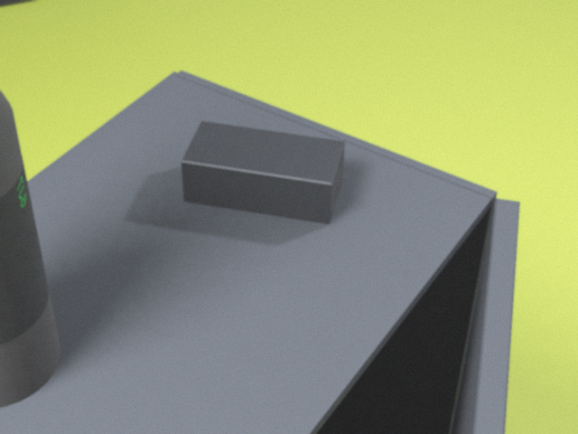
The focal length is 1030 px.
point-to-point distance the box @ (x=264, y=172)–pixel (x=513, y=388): 71.8 centimetres
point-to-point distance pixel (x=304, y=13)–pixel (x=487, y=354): 138.4 centimetres
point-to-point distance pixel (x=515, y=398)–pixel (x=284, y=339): 73.1 centimetres
